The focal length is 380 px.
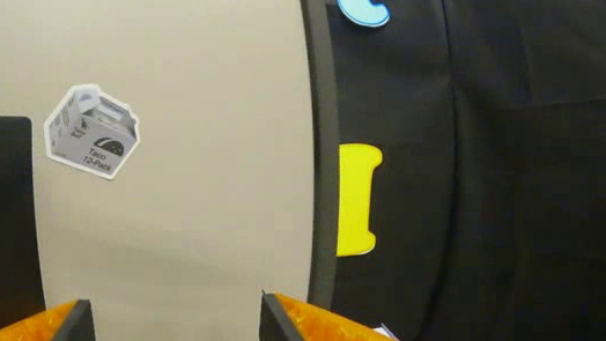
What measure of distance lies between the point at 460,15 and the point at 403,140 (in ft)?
1.689

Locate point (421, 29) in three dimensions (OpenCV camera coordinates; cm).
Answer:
(40.7, -46.7, 104.5)

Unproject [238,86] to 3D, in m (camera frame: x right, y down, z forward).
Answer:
(-0.041, -0.063, 0.236)

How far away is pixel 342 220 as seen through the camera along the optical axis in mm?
972

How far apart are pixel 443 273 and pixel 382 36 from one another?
31.95 inches

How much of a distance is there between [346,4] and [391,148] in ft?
1.531

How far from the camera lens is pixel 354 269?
0.995 m

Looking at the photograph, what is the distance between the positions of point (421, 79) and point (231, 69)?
930 mm

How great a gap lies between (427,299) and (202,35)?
1128mm

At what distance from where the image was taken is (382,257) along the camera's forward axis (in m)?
1.016

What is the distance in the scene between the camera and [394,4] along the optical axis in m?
1.018

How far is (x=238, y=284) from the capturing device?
0.246 m

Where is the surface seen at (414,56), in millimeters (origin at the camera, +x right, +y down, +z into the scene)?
(359, -364, 1031)

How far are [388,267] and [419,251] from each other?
0.366 feet

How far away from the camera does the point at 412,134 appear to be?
1.026 meters

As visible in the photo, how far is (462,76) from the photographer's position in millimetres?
1049

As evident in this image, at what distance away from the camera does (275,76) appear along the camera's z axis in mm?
245

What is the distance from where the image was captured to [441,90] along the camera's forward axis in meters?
1.059
